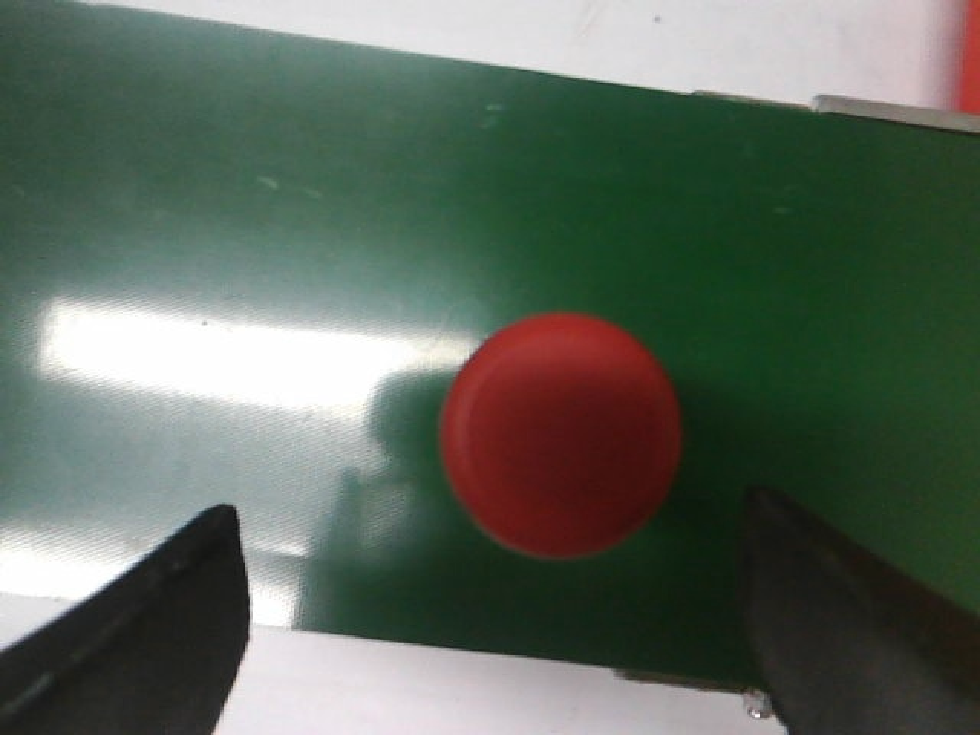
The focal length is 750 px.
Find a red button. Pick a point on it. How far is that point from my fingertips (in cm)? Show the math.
Where the fingertips would meet: pixel (504, 556), depth ~ 11.7 cm
Red button: pixel (559, 440), depth ~ 13.4 cm
Ahead = object depth - fingertip depth = 13.4 - 11.7 = 1.7 cm
Right of the fingertips ~ 1.0 cm
Down from the fingertips ~ -1.6 cm
Total distance = sqrt(ahead**2 + right**2 + down**2) = sqrt(1.7**2 + 1.0**2 + (-1.6)**2) = 2.5 cm
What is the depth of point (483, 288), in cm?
19.6
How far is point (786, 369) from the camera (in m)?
0.20
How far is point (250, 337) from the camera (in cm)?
19.2
